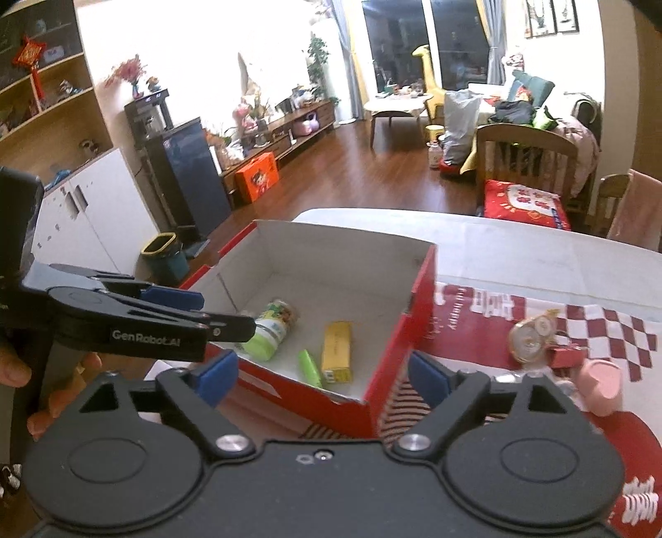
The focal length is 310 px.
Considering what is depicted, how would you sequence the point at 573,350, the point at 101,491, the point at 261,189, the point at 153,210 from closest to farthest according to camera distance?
the point at 101,491, the point at 573,350, the point at 153,210, the point at 261,189

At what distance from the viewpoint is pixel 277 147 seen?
2.92 meters

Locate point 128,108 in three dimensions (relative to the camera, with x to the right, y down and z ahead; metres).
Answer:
(-1.410, -1.256, 1.623)

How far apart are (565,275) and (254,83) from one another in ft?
10.76

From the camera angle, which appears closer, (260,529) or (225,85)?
(260,529)

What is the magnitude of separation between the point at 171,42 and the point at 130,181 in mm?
1367

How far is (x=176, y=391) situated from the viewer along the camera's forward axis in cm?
7.4

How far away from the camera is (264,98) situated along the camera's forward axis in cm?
284.8

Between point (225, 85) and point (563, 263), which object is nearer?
point (563, 263)

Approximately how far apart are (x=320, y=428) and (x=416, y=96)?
150.28 inches

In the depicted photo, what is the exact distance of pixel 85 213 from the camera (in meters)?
1.33

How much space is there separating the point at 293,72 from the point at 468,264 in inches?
151.13

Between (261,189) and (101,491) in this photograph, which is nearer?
(101,491)

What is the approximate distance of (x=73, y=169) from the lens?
55.34 inches

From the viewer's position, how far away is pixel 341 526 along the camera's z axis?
0.04 metres

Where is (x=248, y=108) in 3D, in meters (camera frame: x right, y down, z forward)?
(-0.767, -1.760, 2.694)

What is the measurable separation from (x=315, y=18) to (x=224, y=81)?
2.20 m

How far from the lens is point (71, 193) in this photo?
1.23 m

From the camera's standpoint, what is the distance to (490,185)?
102.8 centimetres

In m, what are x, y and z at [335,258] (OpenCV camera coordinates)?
(0.015, -0.033, 0.421)

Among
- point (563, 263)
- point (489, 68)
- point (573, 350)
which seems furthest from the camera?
point (489, 68)

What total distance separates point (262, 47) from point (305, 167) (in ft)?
5.19

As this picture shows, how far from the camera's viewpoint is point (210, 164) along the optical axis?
7.002 ft
